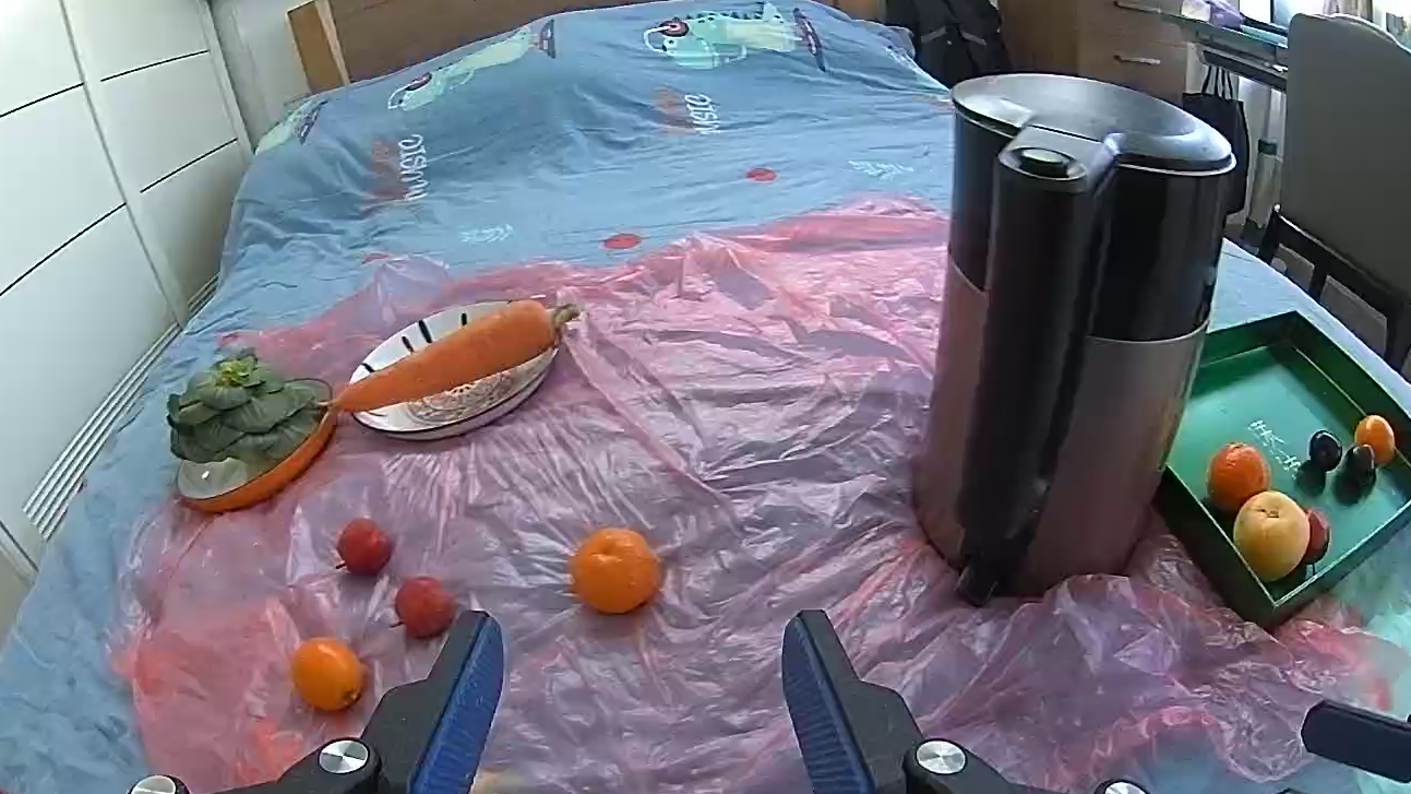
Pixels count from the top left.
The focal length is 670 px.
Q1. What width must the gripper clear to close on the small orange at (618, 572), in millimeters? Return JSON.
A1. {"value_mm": 46}

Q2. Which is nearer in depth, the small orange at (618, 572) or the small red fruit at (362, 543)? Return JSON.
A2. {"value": "small orange"}

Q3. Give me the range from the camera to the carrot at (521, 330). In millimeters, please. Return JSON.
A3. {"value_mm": 532}

